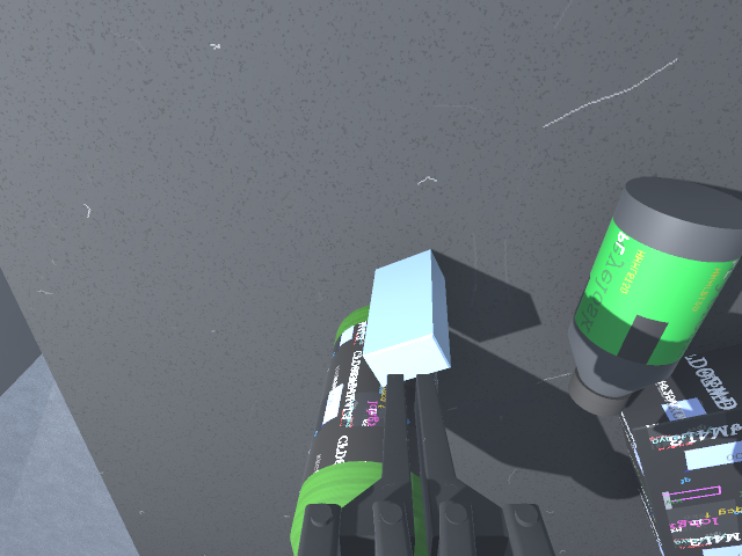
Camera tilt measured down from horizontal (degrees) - 57 deg
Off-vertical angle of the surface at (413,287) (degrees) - 0 deg
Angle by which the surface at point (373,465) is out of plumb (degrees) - 1 deg
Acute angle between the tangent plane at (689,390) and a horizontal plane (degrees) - 90 deg
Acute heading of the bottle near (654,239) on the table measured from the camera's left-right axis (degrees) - 85 deg
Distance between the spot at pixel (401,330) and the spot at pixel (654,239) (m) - 0.110 metres
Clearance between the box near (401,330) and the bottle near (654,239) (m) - 0.066 metres
